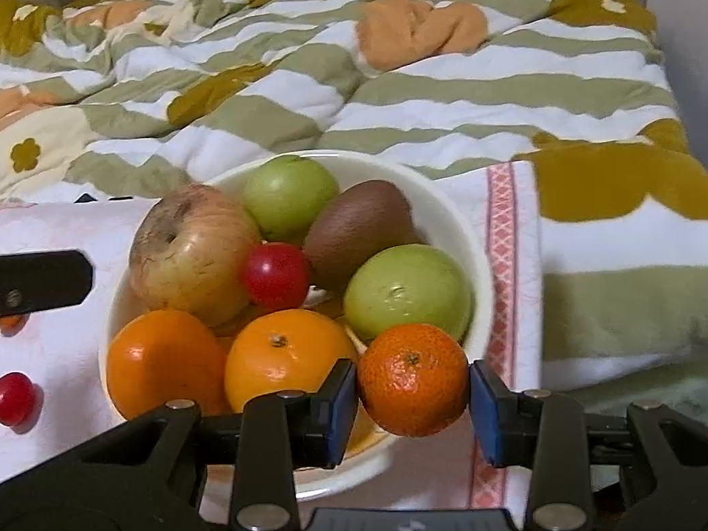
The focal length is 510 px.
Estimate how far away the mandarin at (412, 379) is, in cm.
14.3
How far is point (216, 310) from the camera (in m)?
0.23
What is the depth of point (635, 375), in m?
0.44
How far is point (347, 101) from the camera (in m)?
0.72
